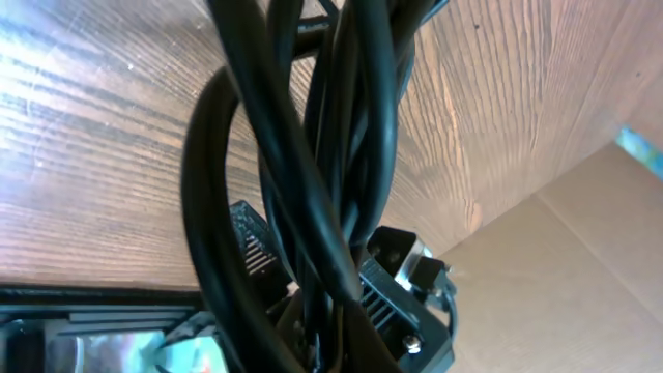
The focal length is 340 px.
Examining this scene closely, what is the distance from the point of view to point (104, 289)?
1.025 feet

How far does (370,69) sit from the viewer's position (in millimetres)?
84

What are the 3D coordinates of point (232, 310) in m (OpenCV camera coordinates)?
(-0.018, 0.022, 0.060)

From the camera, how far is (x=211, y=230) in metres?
0.06

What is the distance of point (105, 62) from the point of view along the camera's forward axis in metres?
0.17

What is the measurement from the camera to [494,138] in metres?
0.47

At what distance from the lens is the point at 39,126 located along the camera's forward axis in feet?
0.58

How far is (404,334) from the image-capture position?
0.14 metres

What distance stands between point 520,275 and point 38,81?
93.0cm

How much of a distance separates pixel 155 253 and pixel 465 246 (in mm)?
784

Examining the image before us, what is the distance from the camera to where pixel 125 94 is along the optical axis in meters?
0.18

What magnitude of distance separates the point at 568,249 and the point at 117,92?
3.048 ft

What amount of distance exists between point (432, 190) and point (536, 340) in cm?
53.8

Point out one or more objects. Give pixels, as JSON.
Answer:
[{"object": "cables", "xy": [310, 177]}]

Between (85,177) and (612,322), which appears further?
(612,322)

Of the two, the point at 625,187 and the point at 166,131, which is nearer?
the point at 166,131

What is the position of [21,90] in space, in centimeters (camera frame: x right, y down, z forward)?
(-15.0, -4.6, 16.1)

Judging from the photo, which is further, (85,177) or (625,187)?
(625,187)
